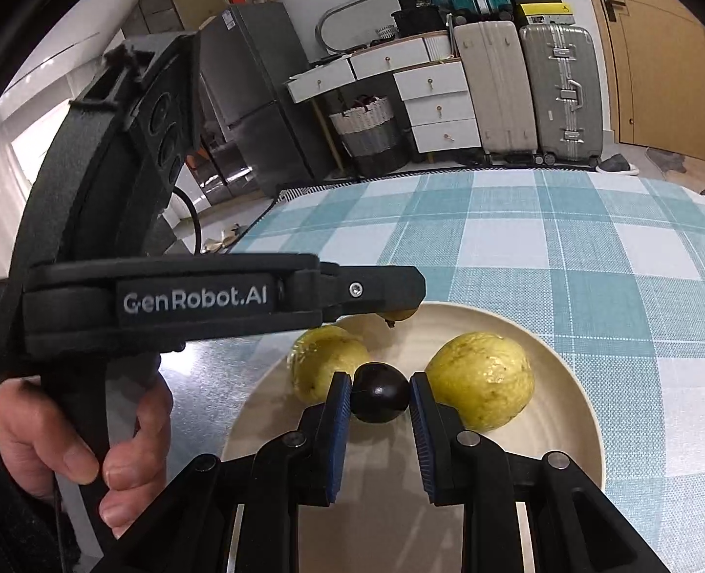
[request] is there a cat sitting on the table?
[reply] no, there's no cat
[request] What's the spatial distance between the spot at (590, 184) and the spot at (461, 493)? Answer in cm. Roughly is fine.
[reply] 36 centimeters.
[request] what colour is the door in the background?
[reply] light wood brown
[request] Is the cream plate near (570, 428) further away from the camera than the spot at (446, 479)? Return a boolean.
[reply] True
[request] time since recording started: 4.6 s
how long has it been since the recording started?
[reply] 4.6 seconds
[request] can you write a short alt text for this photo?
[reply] a hand-held gripper pinches a small dark round item above a plate on a checked tablecloth.
